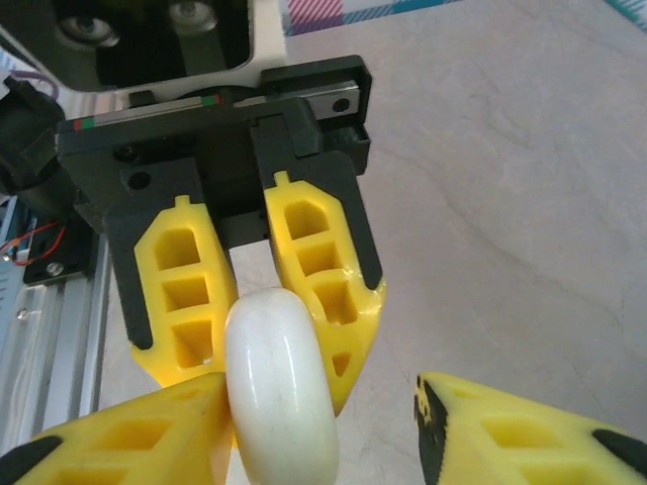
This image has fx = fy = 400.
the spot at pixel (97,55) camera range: 9cm.
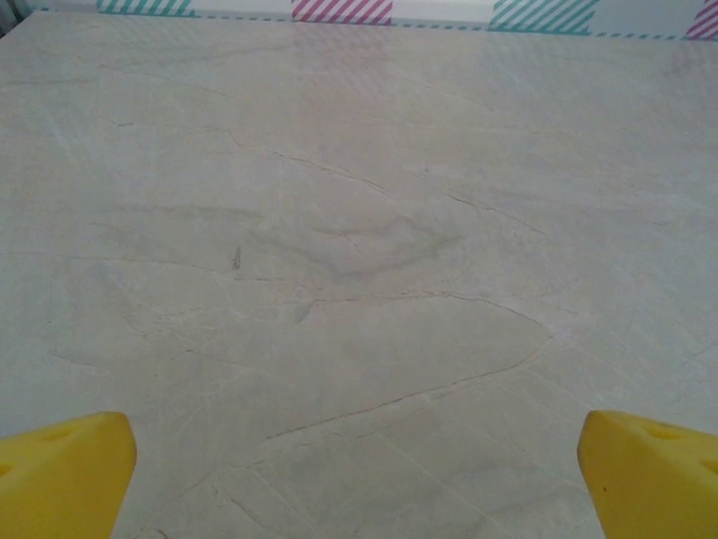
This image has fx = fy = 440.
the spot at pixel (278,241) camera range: 21cm.
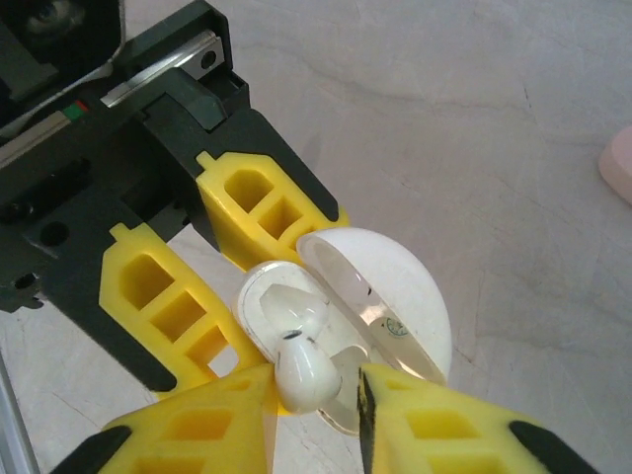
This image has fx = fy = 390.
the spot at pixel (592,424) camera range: 21cm.
